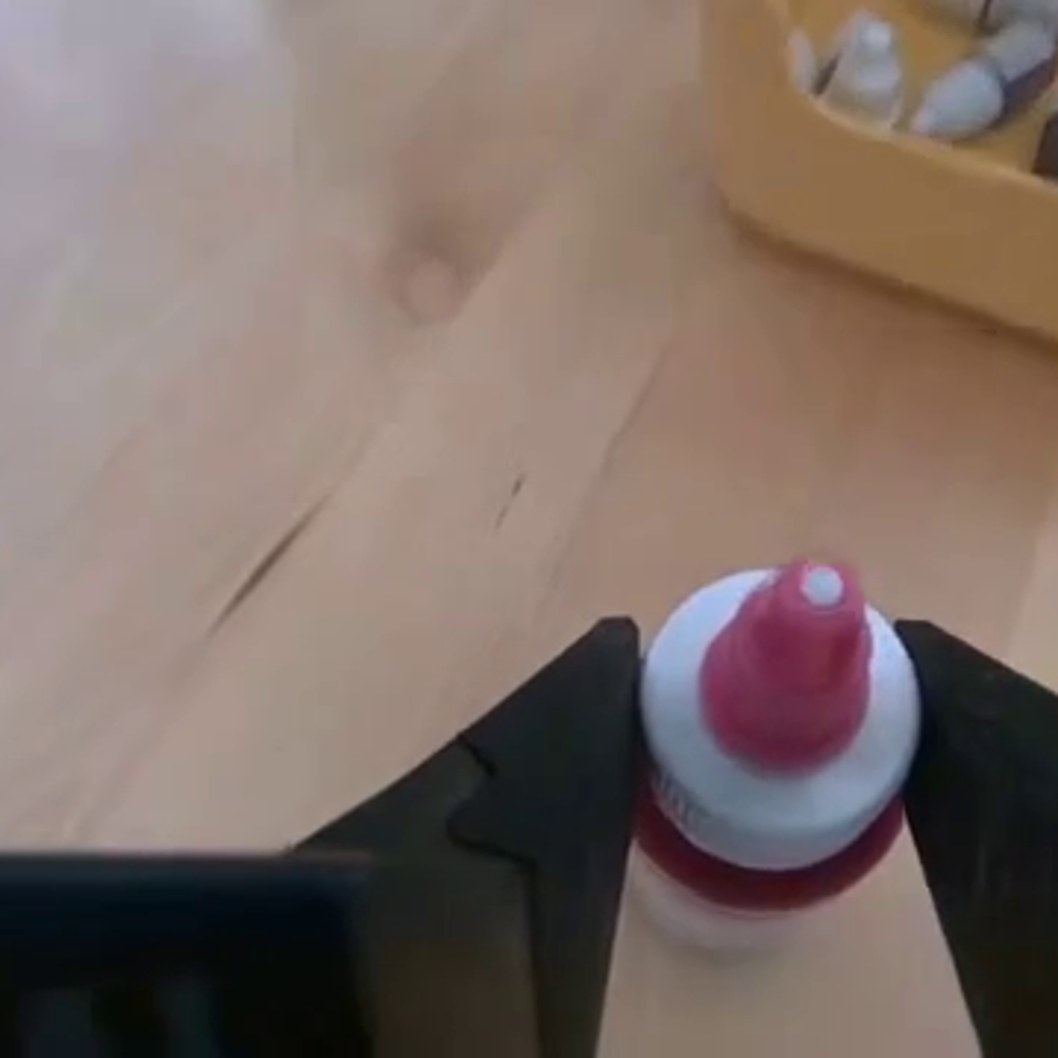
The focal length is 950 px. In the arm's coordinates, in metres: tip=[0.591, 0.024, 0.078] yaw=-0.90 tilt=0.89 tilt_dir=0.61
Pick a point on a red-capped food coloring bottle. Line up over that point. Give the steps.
Red-capped food coloring bottle: at (780, 700)
Going straight down, the gripper lands at: (758, 684)
Offset right in the picture ≈ -0.002 m
Offset up in the picture ≈ -0.010 m
Picture right, in the arm's axes = (cos(yaw), sin(yaw)) = (cos(-0.90), sin(-0.90)) = (0.622, -0.783)
Picture up, in the arm's axes = (-sin(yaw), cos(yaw)) = (0.783, 0.622)
Move = offset right × picture right + offset up × picture up = -0.002 × (0.622, -0.783) + (-0.010) × (0.783, 0.622) = (-0.009, -0.005) m
New position = tip + move = (0.591, 0.024) + (-0.009, -0.005) = (0.582, 0.019) m
Distance to move = √((-0.009)² + (-0.005)²) = 0.010 m
Lined up before the move (within 0.02 m)? 0.010 < 0.02, so yes
